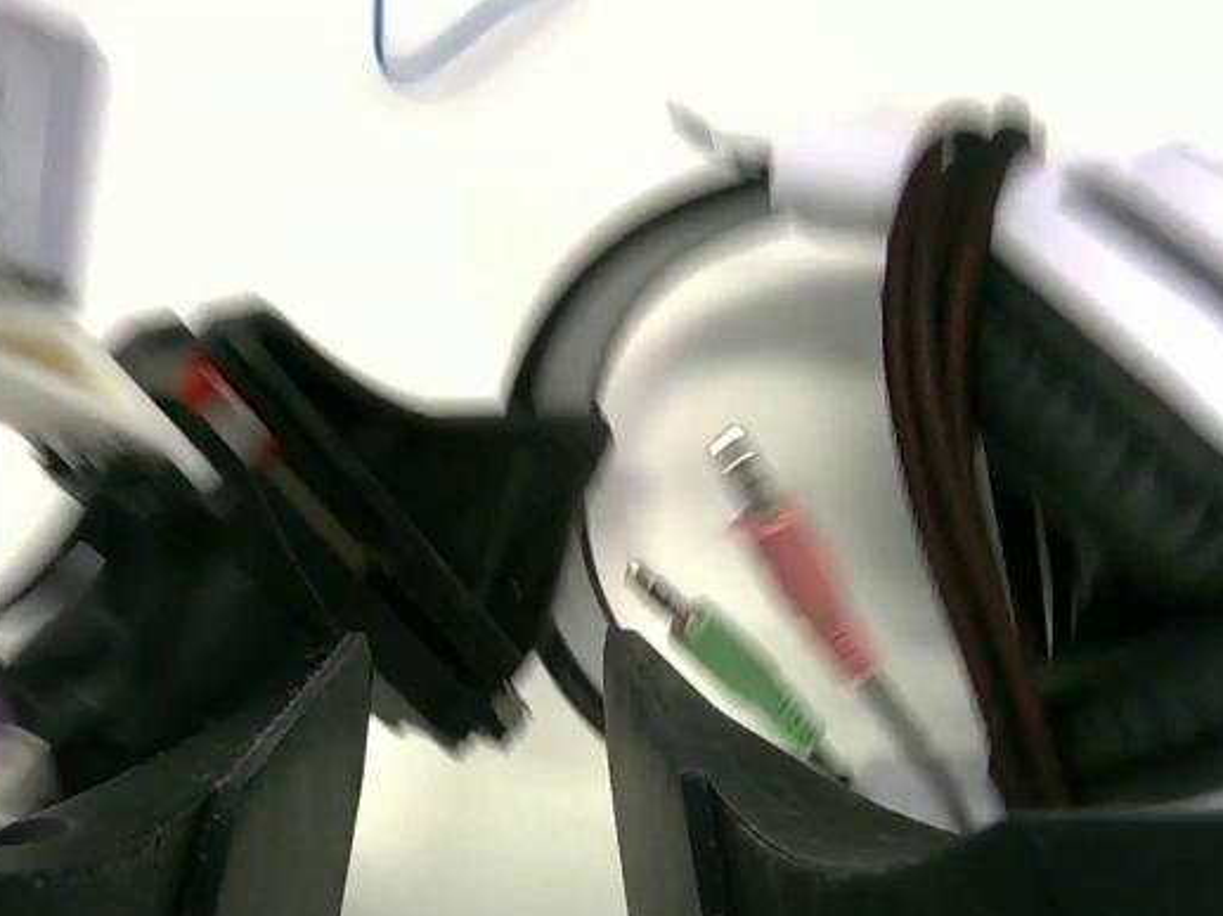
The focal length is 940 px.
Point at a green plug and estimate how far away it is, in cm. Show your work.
Location: (706, 633)
Edge pixels: (635, 563), (817, 745)
Apparent size = sqrt((817 - 635)^2 + (745 - 563)^2) = 257 px
Physical size: about 7.4 cm
Distance from the camera = focal length * physical size / apparent size = 940 * 7.4 / 257 = 27.1 cm
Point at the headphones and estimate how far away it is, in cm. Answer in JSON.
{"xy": [1077, 304], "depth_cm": 15.0}
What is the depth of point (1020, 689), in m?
0.161
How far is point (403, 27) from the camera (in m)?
0.344
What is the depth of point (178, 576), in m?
0.170
